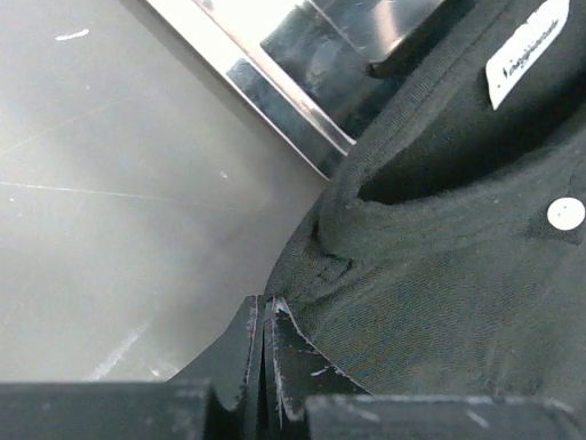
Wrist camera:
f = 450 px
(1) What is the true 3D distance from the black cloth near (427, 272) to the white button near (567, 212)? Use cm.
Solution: roughly 5.9 cm
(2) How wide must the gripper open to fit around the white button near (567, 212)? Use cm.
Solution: roughly 1.5 cm
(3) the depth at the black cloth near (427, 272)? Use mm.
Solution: roughly 164 mm
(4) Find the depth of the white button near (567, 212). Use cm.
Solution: roughly 16.7 cm
